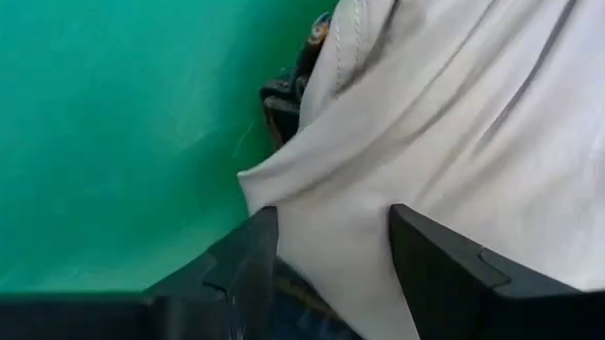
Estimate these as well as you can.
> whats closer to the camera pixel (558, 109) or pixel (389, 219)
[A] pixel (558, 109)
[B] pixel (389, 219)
[B]
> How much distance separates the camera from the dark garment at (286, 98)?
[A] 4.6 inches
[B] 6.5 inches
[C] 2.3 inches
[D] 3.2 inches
[A]
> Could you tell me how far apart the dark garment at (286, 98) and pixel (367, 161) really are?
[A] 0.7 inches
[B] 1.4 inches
[B]
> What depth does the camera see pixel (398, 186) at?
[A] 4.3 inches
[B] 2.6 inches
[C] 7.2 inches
[A]
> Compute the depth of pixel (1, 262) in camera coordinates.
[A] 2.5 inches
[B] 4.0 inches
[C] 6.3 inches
[B]
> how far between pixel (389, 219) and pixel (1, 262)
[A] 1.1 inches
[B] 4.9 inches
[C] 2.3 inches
[B]
